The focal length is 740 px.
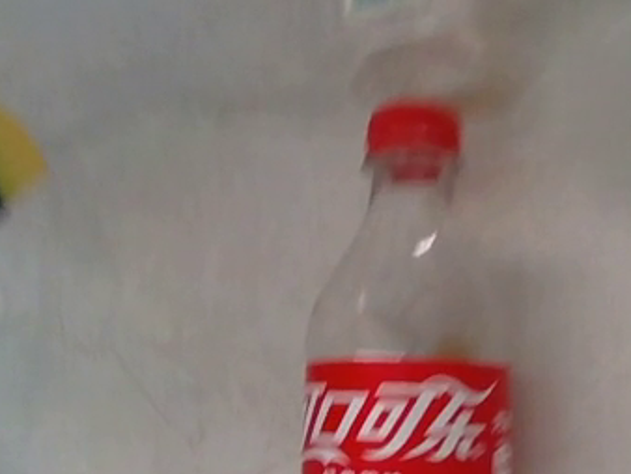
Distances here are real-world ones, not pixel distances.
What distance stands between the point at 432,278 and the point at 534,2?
109 millimetres

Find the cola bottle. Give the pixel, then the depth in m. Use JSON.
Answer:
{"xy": [407, 460], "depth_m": 0.184}

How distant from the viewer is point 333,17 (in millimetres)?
309

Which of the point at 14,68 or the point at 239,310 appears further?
the point at 14,68

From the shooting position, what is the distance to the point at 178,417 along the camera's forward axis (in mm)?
304

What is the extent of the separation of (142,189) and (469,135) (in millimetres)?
157

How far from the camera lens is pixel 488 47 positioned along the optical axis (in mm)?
266

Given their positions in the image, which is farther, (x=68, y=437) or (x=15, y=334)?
(x=15, y=334)

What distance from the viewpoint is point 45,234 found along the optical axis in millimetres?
376

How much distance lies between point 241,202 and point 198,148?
1.47 inches

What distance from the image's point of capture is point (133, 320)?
0.331 meters

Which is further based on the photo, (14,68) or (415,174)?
(14,68)

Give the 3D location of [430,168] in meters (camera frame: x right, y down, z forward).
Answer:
(0.036, -0.021, 0.227)

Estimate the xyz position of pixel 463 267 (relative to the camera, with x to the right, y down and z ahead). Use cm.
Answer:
(5.0, 1.0, 24.4)

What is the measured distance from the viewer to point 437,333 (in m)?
0.219

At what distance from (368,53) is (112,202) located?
173 mm

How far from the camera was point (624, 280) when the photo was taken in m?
0.220

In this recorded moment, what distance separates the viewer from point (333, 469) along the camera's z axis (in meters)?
0.193
